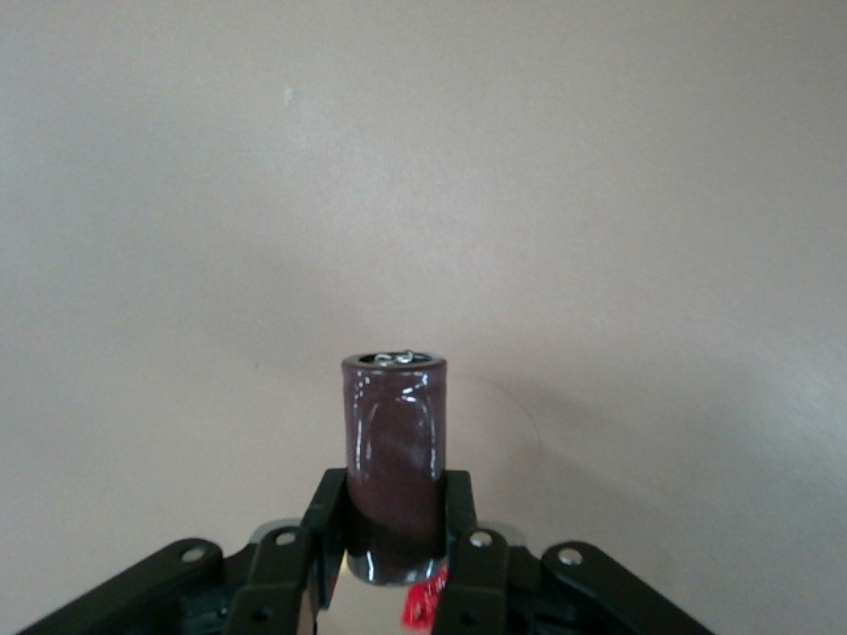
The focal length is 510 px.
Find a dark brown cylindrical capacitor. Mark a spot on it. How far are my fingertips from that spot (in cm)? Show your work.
Where the fingertips would meet: pixel (395, 516), depth ≈ 16.4 cm
Dark brown cylindrical capacitor: pixel (395, 390), depth ≈ 14.0 cm
Ahead = object depth - fingertip depth = 14.0 - 16.4 = -2.4 cm
Right of the fingertips ≈ 0.1 cm
Down from the fingertips ≈ -4.4 cm
Distance = √(ahead² + right² + down²) = √((-2.4)² + 0.1² + (-4.4)²) = 5.0 cm
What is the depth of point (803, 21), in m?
0.23
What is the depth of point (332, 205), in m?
0.28
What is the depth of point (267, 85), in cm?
28.5
